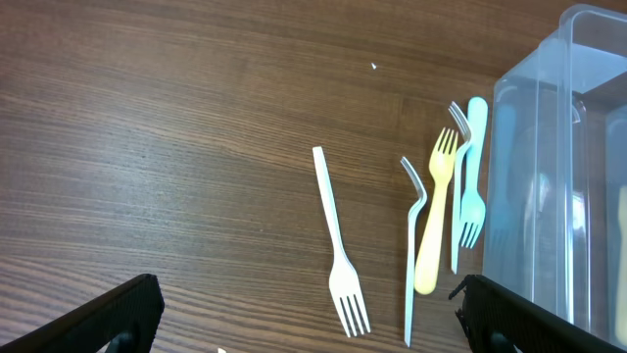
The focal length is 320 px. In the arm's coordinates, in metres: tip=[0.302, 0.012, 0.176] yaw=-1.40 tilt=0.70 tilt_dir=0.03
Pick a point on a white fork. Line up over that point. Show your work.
White fork: at (345, 287)
Spot straight below the gripper: (286, 266)
Offset right in the image ≈ 0.052 m
Offset up in the image ≈ -0.018 m
Image right, in the arm's axes = (cos(yaw), sin(yaw)) = (cos(-1.40), sin(-1.40)) = (0.170, -0.985)
Image up, in the arm's axes = (-sin(yaw), cos(yaw)) = (0.985, 0.170)
Move = offset right × image right + offset up × image up = 0.052 × (0.170, -0.985) + (-0.018) × (0.985, 0.170) = (-0.009, -0.054) m
New position = tip + move = (0.302, 0.012) + (-0.009, -0.054) = (0.293, -0.042) m
Length of the move = √((-0.009)² + (-0.054)²) = 0.055 m
Lined up to begin with (within 0.02 m)? 0.055 ≥ 0.02, so no
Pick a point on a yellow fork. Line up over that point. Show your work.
Yellow fork: at (443, 155)
Spot straight below the gripper: (286, 266)
Offset right in the image ≈ 0.153 m
Offset up in the image ≈ 0.106 m
Image right, in the arm's axes = (cos(yaw), sin(yaw)) = (cos(-1.40), sin(-1.40)) = (0.170, -0.985)
Image up, in the arm's axes = (-sin(yaw), cos(yaw)) = (0.985, 0.170)
Move = offset right × image right + offset up × image up = 0.153 × (0.170, -0.985) + 0.106 × (0.985, 0.170) = (0.130, -0.133) m
New position = tip + move = (0.302, 0.012) + (0.130, -0.133) = (0.432, -0.121) m
Length of the move = √(0.130² + (-0.133)²) = 0.186 m
Lined up to begin with (within 0.02 m)? 0.186 ≥ 0.02, so no
